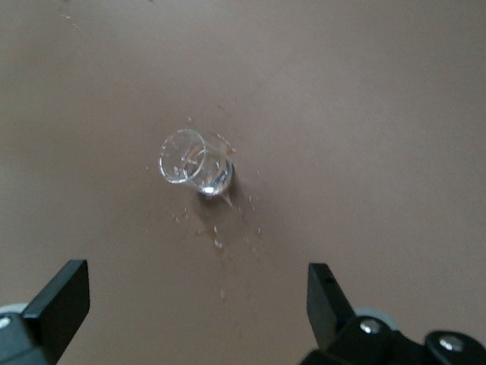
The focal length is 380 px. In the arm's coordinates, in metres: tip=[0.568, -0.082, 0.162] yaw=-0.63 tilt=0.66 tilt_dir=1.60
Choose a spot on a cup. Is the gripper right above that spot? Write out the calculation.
Cup: at (195, 159)
Spot straight below the gripper: (300, 277)
Gap right in the picture ≈ -0.097 m
Gap up in the picture ≈ 0.114 m
Picture right, in the arm's axes = (cos(yaw), sin(yaw)) = (cos(-0.63), sin(-0.63)) = (0.808, -0.589)
Picture up, in the arm's axes = (-sin(yaw), cos(yaw)) = (0.589, 0.808)
Move = gap right · picture right + gap up · picture up = -0.097 · (0.808, -0.589) + 0.114 · (0.589, 0.808) = (-0.011, 0.149) m
Goal = tip + move = (0.568, -0.082) + (-0.011, 0.149) = (0.557, 0.067) m
Length of the move = √((-0.011)² + 0.149²) = 0.149 m
Lined up (within 0.02 m)? 0.149 ≥ 0.02, so no
